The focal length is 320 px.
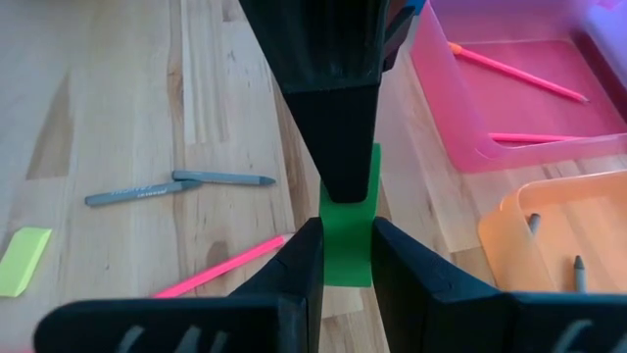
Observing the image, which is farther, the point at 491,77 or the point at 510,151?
the point at 491,77

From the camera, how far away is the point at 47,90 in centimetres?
29.2

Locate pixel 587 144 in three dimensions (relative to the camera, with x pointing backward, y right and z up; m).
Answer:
(-0.307, 0.261, 0.032)

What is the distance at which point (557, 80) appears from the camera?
1.289ft

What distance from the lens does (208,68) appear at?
327mm

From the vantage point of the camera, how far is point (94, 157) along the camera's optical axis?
0.27 meters

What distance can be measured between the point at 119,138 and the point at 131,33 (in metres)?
0.13

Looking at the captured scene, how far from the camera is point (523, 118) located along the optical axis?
14.17 inches

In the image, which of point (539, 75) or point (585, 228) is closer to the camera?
point (585, 228)

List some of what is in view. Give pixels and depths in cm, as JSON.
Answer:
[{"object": "green eraser", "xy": [349, 260], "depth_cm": 10.2}]

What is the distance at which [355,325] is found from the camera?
0.818 feet

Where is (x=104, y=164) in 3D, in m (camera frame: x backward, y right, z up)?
(-0.272, -0.186, 0.011)

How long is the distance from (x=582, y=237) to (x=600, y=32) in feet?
0.88

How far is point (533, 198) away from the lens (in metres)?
0.30

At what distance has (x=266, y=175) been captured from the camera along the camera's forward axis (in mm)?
289

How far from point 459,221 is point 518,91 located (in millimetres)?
194

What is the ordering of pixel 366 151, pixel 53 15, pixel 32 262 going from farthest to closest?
pixel 53 15, pixel 32 262, pixel 366 151

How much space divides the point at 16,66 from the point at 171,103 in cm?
14.9
